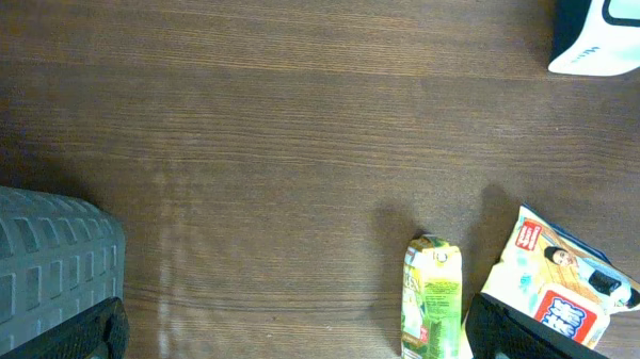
the yellow packet at pixel 432,270 distance from fingertips: 273 mm
the white barcode scanner at pixel 595,37 distance from fingertips: 418 mm
